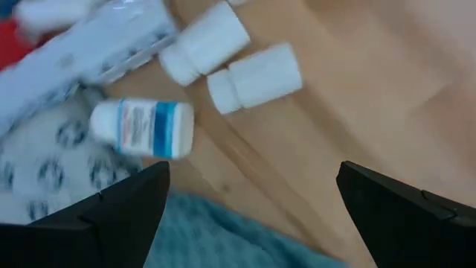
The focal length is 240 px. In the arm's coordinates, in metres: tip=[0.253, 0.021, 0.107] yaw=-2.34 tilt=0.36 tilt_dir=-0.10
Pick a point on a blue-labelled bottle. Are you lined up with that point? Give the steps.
Blue-labelled bottle: at (141, 127)
Spot straight below the gripper: (277, 145)
Error right in the picture ≈ -0.110 m
Error up in the picture ≈ 0.016 m
Picture right, in the arm's axes = (cos(yaw), sin(yaw)) = (cos(-2.34), sin(-2.34)) = (-0.696, -0.718)
Picture up, in the arm's axes = (-sin(yaw), cos(yaw)) = (0.718, -0.696)
Move = error right · picture right + error up · picture up = -0.110 · (-0.696, -0.718) + 0.016 · (0.718, -0.696) = (0.088, 0.068) m
New position = tip + move = (0.253, 0.021) + (0.088, 0.068) = (0.341, 0.089) m
Distance to move = √(0.088² + 0.068²) = 0.111 m
Lined up (within 0.02 m)? 0.111 ≥ 0.02, so no
